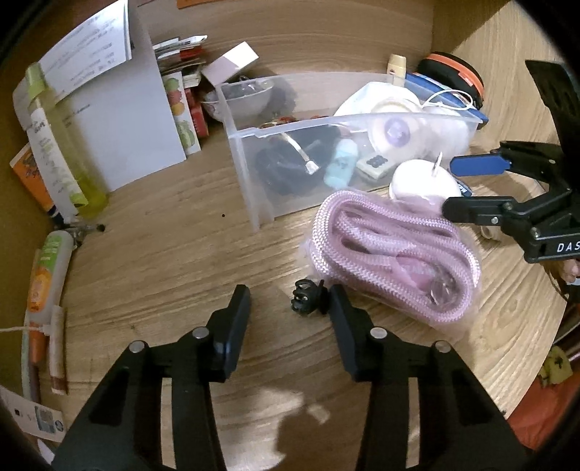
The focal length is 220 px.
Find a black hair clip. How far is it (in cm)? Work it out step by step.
Position in the image: (306, 299)
Edges: (309, 314), (311, 279)
Size in the image = √((311 − 309)² + (314 − 279)²) = 35 px
Physical size ≈ 1.9 cm
Distance from the camera = focal length × physical size / size in the image = 220 × 1.9 / 35 = 11.9 cm
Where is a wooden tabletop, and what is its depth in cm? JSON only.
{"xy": [163, 261], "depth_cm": 15.1}
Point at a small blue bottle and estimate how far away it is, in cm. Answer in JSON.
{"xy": [341, 163], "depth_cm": 14.6}
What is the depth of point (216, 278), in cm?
14.1
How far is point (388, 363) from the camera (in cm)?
5.7
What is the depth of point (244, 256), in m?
0.150
